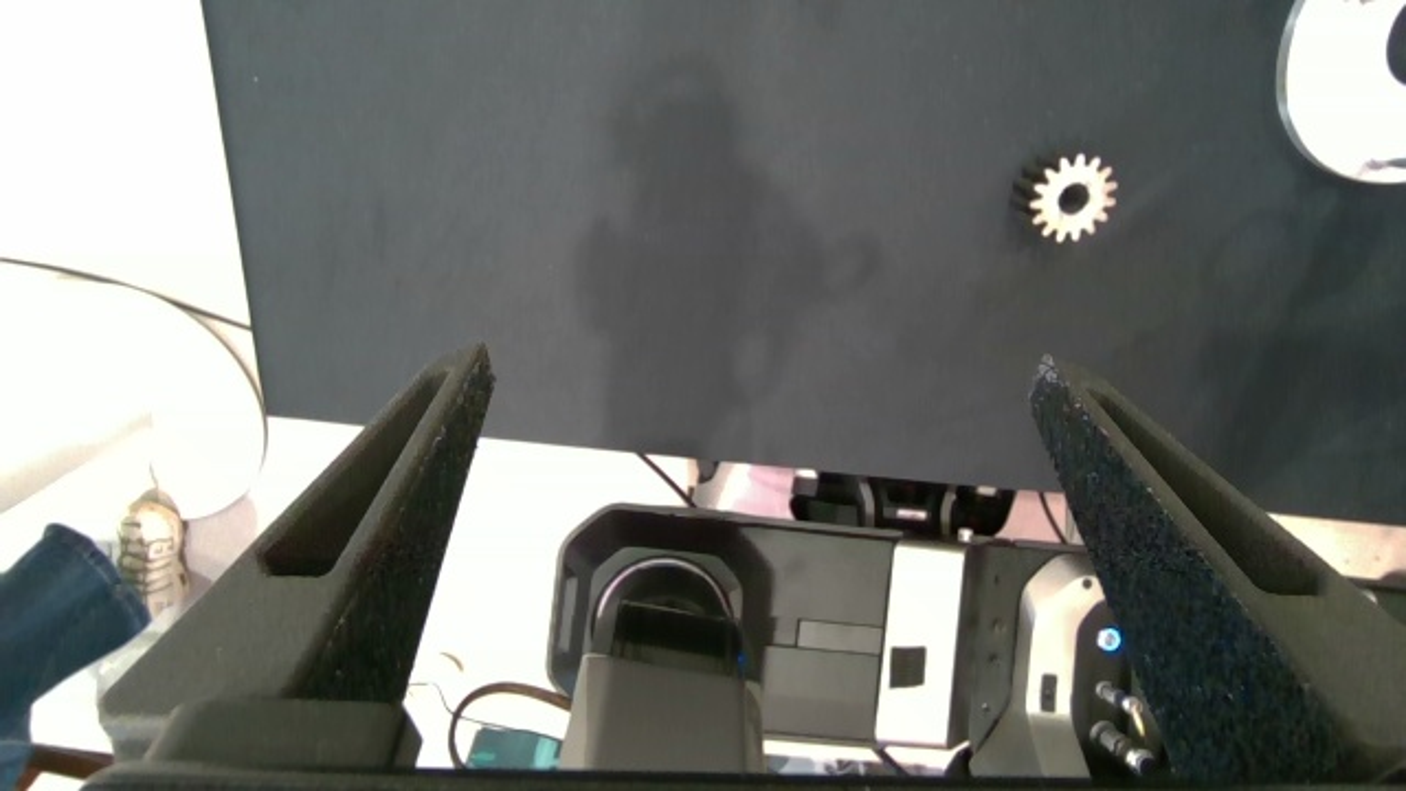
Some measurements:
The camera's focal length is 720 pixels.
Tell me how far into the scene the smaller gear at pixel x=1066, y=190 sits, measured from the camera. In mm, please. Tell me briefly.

From the lens, the smaller gear at pixel x=1066, y=190 is about 354 mm away.

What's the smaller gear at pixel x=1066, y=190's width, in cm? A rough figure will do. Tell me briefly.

The smaller gear at pixel x=1066, y=190 has a width of 4 cm.

